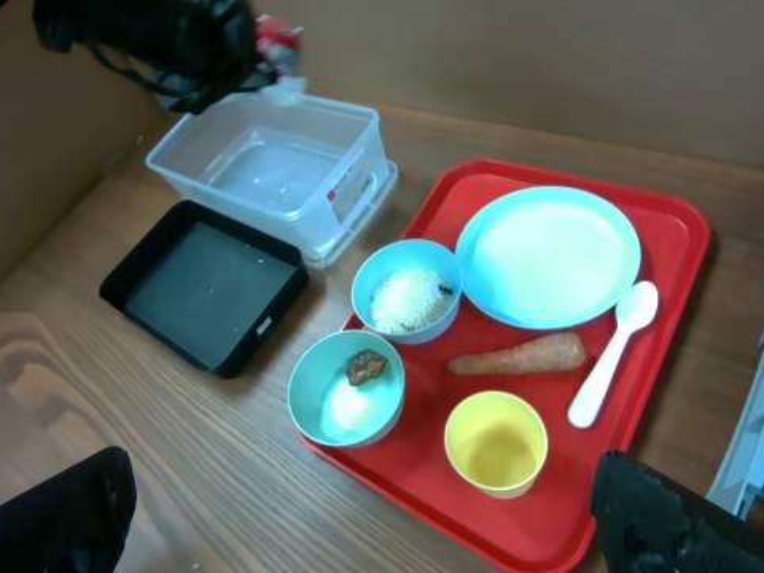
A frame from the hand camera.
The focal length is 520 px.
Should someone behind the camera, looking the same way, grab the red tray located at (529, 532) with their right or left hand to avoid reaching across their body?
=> Right
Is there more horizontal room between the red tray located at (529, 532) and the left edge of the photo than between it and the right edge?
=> Yes
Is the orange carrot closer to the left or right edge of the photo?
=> Right
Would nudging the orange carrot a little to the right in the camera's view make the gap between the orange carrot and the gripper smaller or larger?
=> Larger
